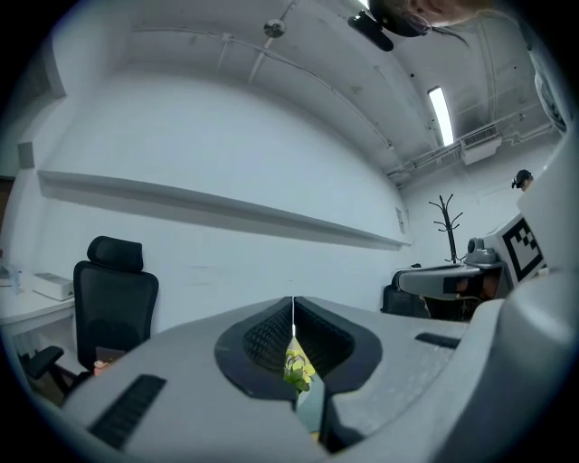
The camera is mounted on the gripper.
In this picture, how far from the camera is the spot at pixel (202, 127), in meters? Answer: 0.782
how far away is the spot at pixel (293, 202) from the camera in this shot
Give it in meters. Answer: 1.066
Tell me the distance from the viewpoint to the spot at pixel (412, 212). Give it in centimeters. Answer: 292.2
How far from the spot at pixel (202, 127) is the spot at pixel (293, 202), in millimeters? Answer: 927
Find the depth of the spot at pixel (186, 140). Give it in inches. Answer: 27.9
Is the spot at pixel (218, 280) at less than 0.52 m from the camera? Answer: nope
